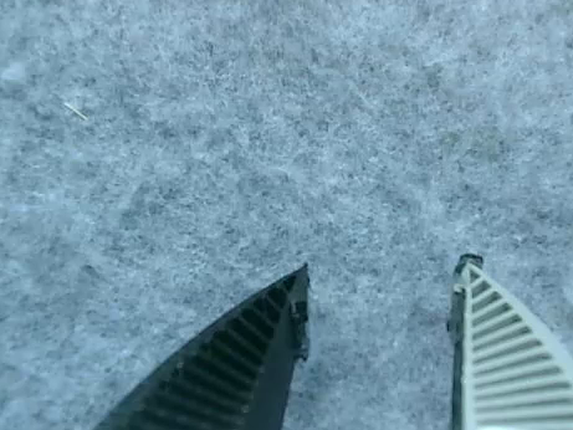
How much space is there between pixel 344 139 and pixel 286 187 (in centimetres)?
1.8

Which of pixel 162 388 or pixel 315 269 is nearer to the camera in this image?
pixel 162 388

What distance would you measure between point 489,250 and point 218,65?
77 millimetres

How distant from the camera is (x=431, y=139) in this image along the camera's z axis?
0.426 ft

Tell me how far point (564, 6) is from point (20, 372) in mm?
154

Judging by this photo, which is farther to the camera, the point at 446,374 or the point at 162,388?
the point at 446,374

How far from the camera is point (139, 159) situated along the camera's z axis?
135mm

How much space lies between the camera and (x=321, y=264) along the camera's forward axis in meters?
0.131

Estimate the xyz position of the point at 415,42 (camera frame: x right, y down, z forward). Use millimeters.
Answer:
(31, -41, 131)

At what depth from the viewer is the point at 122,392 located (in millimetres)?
135

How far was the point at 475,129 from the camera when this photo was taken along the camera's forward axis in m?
0.129

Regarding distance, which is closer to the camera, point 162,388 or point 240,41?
point 162,388

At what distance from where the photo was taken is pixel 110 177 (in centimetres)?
13.5

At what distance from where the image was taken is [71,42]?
0.138 m

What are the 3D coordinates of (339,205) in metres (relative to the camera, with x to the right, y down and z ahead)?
(0.013, -0.002, 0.131)

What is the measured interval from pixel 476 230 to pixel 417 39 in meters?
0.048

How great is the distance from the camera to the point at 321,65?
0.132 meters

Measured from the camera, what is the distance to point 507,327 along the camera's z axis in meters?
0.099

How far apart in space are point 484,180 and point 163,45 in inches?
3.25

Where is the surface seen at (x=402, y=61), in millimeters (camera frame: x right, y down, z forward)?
(27, -36, 131)

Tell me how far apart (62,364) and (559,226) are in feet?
0.393
